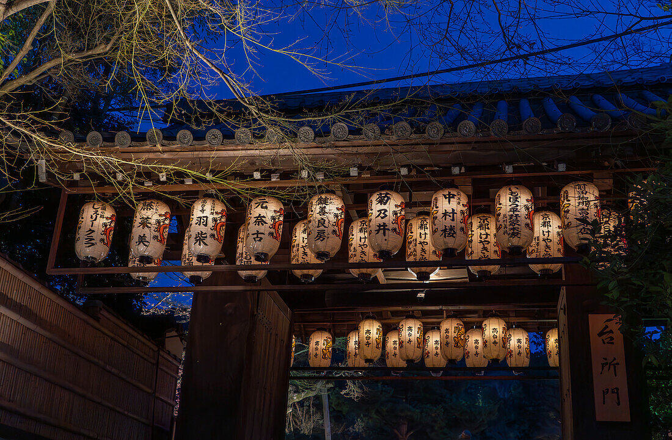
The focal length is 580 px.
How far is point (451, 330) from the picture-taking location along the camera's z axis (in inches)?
378

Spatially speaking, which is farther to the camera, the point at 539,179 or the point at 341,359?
the point at 341,359

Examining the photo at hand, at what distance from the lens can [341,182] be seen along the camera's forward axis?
650 cm

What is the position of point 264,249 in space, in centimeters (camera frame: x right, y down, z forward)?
(-78, 33, 638)

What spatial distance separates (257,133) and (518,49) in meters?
3.00

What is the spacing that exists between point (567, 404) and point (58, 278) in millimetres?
8974

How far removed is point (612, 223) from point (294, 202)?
3955mm

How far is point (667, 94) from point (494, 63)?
4.64m

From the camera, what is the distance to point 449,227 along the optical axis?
5.99 meters

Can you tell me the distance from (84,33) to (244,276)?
5.18 meters

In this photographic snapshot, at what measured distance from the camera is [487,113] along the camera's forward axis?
7766 millimetres

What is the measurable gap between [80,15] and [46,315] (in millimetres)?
4902

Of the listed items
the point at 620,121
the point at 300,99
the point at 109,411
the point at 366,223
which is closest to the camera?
the point at 620,121

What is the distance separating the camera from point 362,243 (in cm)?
681

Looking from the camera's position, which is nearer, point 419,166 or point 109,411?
point 419,166

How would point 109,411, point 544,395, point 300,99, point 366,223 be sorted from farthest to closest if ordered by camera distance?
point 544,395 → point 300,99 → point 109,411 → point 366,223

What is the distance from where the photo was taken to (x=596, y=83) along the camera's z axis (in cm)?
877

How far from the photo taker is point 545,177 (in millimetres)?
6652

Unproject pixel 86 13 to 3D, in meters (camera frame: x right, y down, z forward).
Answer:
(-3.94, -3.27, 9.22)

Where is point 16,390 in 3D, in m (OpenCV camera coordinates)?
(-3.78, 2.03, 6.91)

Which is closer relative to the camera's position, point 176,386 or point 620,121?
point 620,121

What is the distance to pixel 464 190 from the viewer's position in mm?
7379

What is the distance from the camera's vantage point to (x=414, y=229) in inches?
271
